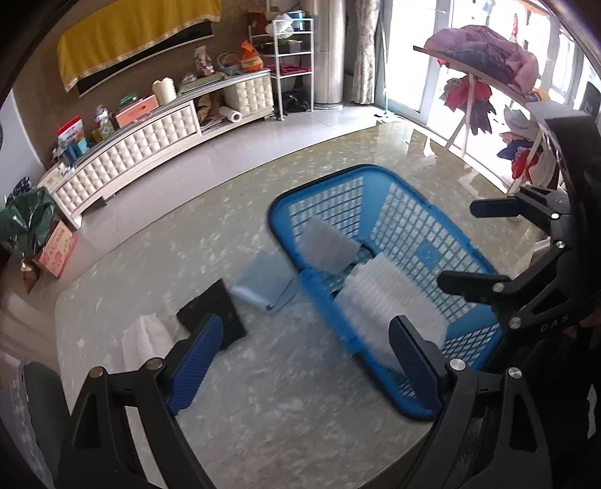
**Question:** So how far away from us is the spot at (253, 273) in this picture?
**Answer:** 32.8 cm.

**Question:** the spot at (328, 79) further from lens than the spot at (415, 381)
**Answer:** Yes

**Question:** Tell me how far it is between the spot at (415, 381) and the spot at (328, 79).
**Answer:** Approximately 193.8 cm.

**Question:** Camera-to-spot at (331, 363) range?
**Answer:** Maybe 26.0 cm.

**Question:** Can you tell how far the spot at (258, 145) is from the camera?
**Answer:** The camera is 131.4 cm from the spot at (258, 145).

